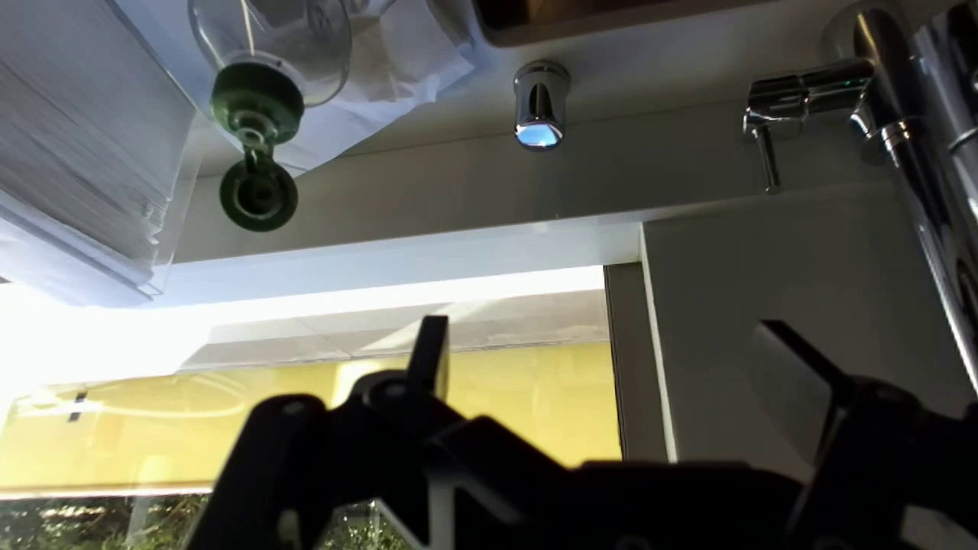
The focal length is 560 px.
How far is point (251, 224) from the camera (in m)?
0.218
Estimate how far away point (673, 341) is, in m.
0.440
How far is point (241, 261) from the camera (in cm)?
54.0
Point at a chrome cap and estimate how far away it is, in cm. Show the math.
Pixel: (542, 107)
Edge pixels: (541, 60), (541, 149)
Size in pixels = 149 - 60 = 89 px
Real size ≈ 7.1 cm
Distance from the camera = focal length × real size / size in pixels = 560 × 7.1 / 89 = 44.7 cm
